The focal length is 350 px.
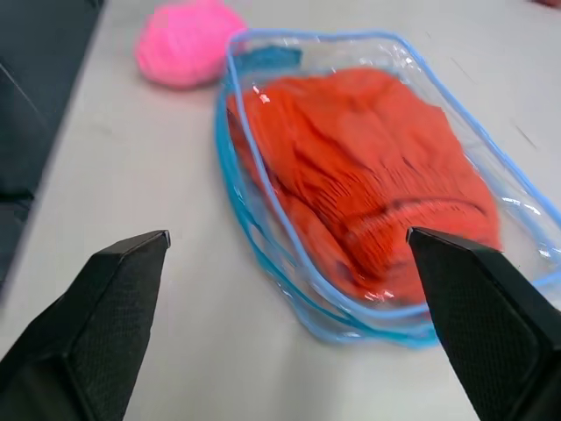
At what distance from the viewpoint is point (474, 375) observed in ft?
0.23

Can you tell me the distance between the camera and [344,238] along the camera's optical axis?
0.19 m

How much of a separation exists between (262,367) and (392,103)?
220mm

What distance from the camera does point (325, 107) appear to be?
26.2 cm

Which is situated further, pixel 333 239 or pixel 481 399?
pixel 333 239

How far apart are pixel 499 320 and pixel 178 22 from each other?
305 mm

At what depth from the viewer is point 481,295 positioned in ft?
0.22

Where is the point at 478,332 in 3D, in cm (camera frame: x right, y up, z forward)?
(4.1, -2.5, 6.9)

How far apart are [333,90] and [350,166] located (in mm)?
87

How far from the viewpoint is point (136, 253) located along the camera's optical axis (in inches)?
3.12

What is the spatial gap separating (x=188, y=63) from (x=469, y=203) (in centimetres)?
23.6

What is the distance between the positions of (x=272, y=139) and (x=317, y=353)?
13.8cm

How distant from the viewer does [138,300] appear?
0.260ft

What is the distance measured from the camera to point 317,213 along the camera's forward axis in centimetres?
20.7

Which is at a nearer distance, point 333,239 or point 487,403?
point 487,403

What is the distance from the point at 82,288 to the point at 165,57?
0.26m

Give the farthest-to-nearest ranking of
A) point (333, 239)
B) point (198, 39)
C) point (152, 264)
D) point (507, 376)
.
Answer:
point (198, 39) > point (333, 239) > point (152, 264) > point (507, 376)

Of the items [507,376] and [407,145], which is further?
[407,145]

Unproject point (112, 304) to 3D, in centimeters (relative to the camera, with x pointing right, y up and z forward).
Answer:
(-3.1, -1.9, 6.7)

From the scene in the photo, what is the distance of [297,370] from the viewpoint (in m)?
0.17

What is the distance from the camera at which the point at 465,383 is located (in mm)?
74

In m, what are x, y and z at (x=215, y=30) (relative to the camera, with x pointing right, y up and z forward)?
(-0.049, 0.148, 0.286)

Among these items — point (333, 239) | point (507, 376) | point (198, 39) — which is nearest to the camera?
point (507, 376)
